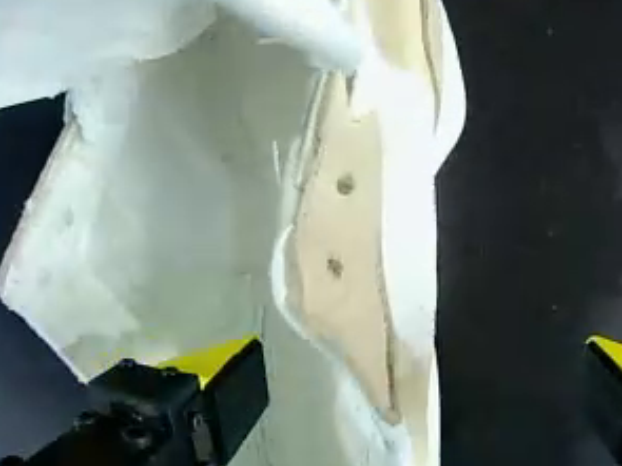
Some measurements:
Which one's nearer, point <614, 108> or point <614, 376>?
point <614, 376>

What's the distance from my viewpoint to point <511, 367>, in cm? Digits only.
16.4

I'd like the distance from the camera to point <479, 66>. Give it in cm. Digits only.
15.9

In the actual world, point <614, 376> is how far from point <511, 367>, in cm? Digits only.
8.8

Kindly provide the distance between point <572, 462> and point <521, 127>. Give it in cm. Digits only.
15.5

